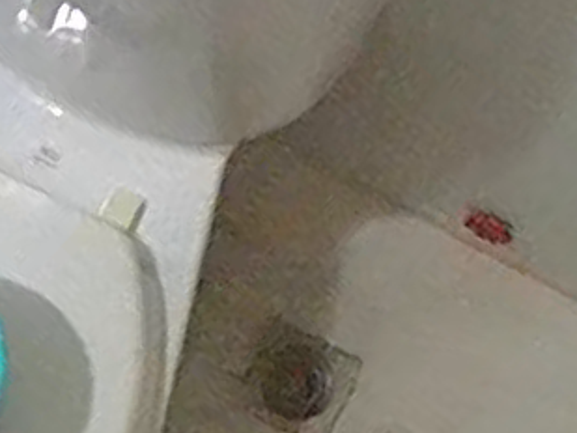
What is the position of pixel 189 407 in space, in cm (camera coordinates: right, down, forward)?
(-10.2, 19.6, 117.9)

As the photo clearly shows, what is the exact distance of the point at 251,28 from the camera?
2.806ft

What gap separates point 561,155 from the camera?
1160 millimetres

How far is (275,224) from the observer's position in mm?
1177

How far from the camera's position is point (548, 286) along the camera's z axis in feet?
3.87

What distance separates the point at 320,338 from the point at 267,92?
39.7cm

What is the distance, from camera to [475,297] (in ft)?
3.88

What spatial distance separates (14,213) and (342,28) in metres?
0.28

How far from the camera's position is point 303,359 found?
1190 mm

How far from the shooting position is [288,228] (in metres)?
1.18

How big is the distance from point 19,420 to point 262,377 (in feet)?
1.49

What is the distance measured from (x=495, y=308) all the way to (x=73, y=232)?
0.50 meters

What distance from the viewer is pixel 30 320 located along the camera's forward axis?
0.75 meters

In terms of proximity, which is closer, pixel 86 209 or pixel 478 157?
pixel 86 209

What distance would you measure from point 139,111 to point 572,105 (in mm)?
469

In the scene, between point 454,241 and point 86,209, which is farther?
point 454,241

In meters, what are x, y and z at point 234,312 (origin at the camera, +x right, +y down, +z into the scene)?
(-0.057, 0.099, 1.185)

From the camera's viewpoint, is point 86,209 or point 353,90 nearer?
point 86,209

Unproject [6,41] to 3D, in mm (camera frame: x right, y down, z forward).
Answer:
(-215, -134, 856)

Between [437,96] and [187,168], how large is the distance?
1.204 feet

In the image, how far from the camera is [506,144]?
1166 millimetres
